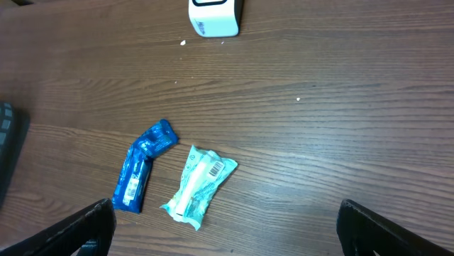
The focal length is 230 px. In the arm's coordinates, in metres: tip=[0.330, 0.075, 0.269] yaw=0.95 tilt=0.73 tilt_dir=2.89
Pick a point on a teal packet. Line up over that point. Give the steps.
Teal packet: at (208, 168)
Spot straight below the gripper: (281, 192)
Offset right in the picture ≈ -0.107 m
Offset up in the picture ≈ 0.036 m
Picture right, in the arm's axes = (cos(yaw), sin(yaw)) = (cos(0.95), sin(0.95)) = (0.582, 0.813)
Picture up, in the arm's axes = (-sin(yaw), cos(yaw)) = (-0.813, 0.582)
Move = offset right · picture right + offset up · picture up = -0.107 · (0.582, 0.813) + 0.036 · (-0.813, 0.582) = (-0.092, -0.066) m
New position = tip + move = (0.330, 0.075) + (-0.092, -0.066) = (0.238, 0.009) m
Length of the move = √((-0.092)² + (-0.066)²) = 0.113 m
Lined up before the move (within 0.02 m)? 0.113 ≥ 0.02, so no
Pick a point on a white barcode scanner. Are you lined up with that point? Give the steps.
White barcode scanner: at (215, 14)
Spot straight below the gripper: (281, 192)
Offset right in the picture ≈ -0.095 m
Offset up in the picture ≈ 0.301 m
Picture right, in the arm's axes = (cos(yaw), sin(yaw)) = (cos(0.95), sin(0.95)) = (0.582, 0.813)
Picture up, in the arm's axes = (-sin(yaw), cos(yaw)) = (-0.813, 0.582)
Move = offset right · picture right + offset up · picture up = -0.095 · (0.582, 0.813) + 0.301 · (-0.813, 0.582) = (-0.300, 0.098) m
New position = tip + move = (0.330, 0.075) + (-0.300, 0.098) = (0.030, 0.173) m
Length of the move = √((-0.300)² + 0.098²) = 0.316 m
Lined up (within 0.02 m)? 0.316 ≥ 0.02, so no
